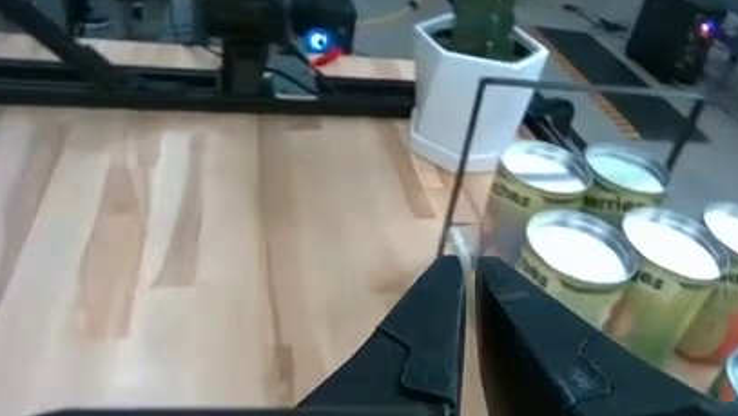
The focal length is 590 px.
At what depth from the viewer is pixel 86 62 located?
2.143 ft

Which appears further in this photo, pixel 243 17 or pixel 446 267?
pixel 243 17

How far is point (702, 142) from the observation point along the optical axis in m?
2.719

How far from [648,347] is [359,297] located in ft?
0.721

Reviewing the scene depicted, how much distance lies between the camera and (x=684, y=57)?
333.4 centimetres

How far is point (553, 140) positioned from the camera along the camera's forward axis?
28.67 inches

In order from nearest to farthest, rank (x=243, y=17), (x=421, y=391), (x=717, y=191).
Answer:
(x=421, y=391), (x=243, y=17), (x=717, y=191)

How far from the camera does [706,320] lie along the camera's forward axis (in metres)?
0.391

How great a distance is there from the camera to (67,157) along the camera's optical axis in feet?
1.945

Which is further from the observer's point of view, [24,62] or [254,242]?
[24,62]

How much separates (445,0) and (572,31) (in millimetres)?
897

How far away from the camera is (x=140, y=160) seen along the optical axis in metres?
0.602

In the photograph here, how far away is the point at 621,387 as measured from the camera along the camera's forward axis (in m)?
0.059

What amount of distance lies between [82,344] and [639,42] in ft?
12.786

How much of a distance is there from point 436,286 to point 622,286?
0.877 feet

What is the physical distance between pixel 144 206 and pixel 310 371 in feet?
0.765

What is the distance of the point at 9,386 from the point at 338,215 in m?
0.283

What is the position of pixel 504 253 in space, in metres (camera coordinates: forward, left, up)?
(0.429, -0.100, -0.033)

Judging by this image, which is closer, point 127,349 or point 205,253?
point 127,349

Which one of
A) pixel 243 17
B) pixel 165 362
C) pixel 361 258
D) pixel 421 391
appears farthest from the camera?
pixel 243 17

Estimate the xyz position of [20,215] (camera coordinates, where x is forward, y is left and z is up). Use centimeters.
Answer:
(51.7, 28.6, -0.5)

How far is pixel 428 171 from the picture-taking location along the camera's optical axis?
0.654 metres

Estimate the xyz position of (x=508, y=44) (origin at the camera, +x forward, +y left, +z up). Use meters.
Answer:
(0.604, -0.146, 0.171)
